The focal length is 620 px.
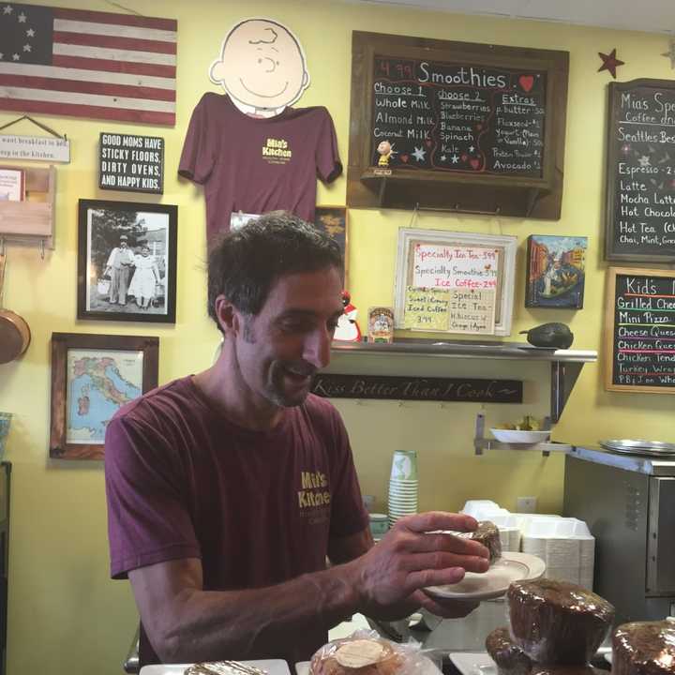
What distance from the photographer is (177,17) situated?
2.69m

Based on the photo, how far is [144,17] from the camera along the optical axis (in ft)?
8.75

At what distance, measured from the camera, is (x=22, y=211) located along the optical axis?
8.36ft

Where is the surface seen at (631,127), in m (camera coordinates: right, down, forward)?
(1.37, -0.97, 2.91)

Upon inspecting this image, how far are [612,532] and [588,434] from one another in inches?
23.2

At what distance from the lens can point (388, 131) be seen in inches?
109

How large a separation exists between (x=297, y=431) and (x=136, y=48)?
2.03 m

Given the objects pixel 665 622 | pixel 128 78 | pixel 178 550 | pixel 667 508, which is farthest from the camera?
pixel 128 78

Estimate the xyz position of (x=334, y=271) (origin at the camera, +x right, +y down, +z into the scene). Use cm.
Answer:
(-1, -14, 134)

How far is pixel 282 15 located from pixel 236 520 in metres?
2.30

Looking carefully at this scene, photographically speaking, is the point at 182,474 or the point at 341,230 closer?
the point at 182,474

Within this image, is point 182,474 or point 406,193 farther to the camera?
point 406,193

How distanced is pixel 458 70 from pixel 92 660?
9.84 ft

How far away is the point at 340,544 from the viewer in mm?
1539

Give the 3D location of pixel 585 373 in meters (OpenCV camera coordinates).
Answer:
(1.16, 0.17, 2.91)

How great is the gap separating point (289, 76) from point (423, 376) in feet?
4.77

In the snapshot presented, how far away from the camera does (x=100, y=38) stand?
266 centimetres

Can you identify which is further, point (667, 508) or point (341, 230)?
point (341, 230)

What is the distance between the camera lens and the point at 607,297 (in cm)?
291

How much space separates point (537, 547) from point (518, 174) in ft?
5.23

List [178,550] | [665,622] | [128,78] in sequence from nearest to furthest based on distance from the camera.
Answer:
[665,622]
[178,550]
[128,78]

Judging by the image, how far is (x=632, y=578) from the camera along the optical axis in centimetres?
229

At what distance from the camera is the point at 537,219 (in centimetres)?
289
